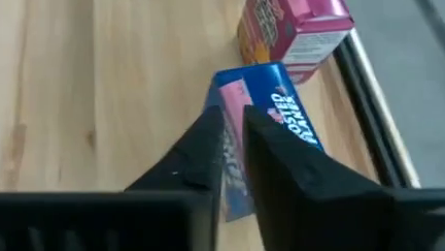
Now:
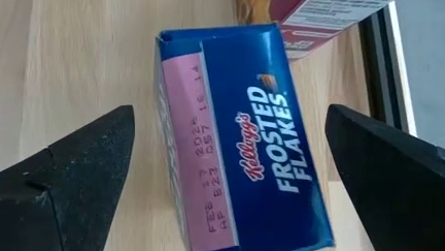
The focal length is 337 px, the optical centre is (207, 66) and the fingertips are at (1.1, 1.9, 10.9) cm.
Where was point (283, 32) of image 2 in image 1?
[284, 66]
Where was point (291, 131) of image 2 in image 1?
[299, 116]
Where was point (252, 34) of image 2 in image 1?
[268, 65]
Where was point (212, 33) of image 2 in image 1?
[243, 69]
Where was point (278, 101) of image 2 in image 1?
[289, 100]
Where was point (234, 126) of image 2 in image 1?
[268, 116]
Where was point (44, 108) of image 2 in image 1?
[113, 156]
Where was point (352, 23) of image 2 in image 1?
[325, 56]
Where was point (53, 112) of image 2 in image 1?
[118, 159]
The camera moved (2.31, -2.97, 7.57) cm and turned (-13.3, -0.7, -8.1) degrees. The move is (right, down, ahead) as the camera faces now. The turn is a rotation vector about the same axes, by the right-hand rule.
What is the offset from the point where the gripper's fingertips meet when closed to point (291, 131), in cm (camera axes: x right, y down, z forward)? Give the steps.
In image 1: (299, 116)
Lens distortion: small
Without the rotation = (299, 116) rotated by (13.3, 0.7, 8.1) degrees = (300, 50)
Shift in y = 50 - 131 = -81 px
Pixels from centre = 50 - 66 = -16 px
Depth = (focal length · move down - pixels from centre · move ahead) / shift = (337 · (-2.97) - (-16) · 7.57) / (-81) = (-1000.89 - (-121.12)) / (-81) = -879.77 / (-81) = 10.9 cm
Right of the camera = (x - centre x) · depth / focal length = (291 - 207) · 10.9 / 337 = 2.7 cm
Down from the camera = (y - centre y) · depth / focal length = (131 - 66) · 10.9 / 337 = 2.1 cm
Offset = (right, down, depth) - fingertips = (2.7, 2.1, 10.9) - (1.1, 1.9, 10.9) = (1.6, 0.2, 0.0) cm
Between the fingers? yes
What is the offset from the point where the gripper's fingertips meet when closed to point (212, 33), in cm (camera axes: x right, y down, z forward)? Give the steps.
In image 1: (243, 69)
Lens distortion: small
Without the rotation = (243, 69) rotated by (13.3, 0.7, 8.1) degrees = (253, -5)
Shift in x = 253 - 212 = 41 px
Pixels from centre = 253 - 207 = 46 px
Depth = (focal length · move right - pixels from centre · move ahead) / shift = (337 · 2.31 - 46 · 7.57) / 41 = (778.47 - 348.22) / 41 = 430.25 / 41 = 10.5 cm
Right of the camera = (x - centre x) · depth / focal length = (212 - 207) · 10.5 / 337 = 0.2 cm
Down from the camera = (y - centre y) · depth / focal length = (33 - 66) · 10.5 / 337 = -1.0 cm
Offset = (right, down, depth) - fingertips = (0.2, -1.0, 10.5) - (1.1, 1.9, 10.9) = (-0.9, -2.9, -0.4) cm
Between the fingers? no
